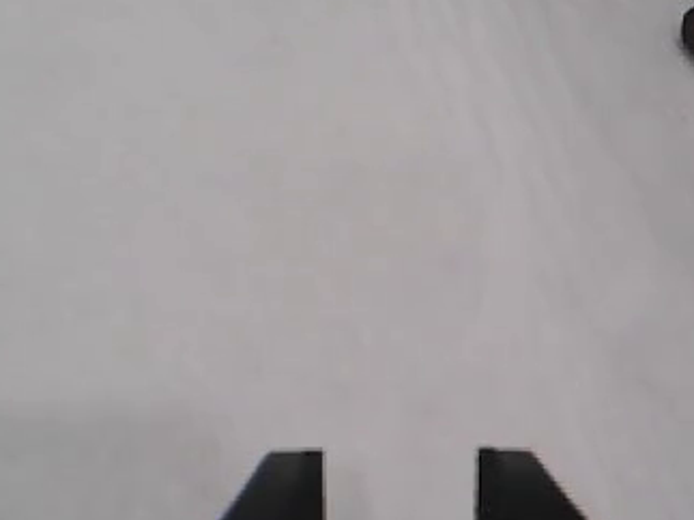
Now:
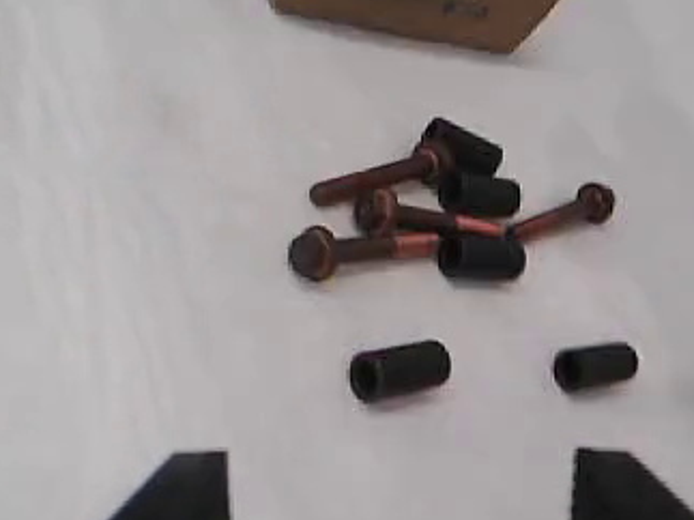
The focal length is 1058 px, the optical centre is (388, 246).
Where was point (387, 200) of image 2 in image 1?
out of view
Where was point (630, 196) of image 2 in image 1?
out of view
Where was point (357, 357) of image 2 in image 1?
out of view
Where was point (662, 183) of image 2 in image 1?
out of view
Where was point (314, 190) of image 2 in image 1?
out of view
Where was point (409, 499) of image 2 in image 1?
out of view
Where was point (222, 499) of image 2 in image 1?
on the gripper
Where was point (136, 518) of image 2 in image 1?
on the gripper
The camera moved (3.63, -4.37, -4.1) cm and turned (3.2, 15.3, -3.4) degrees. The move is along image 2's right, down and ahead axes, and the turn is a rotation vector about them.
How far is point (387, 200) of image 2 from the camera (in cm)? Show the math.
Same point in image 1: out of view, so can't triangulate
Depth by eye ~ 39.2 cm
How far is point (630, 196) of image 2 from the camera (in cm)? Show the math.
Same point in image 1: out of view, so can't triangulate
Depth by eye ~ 52.4 cm
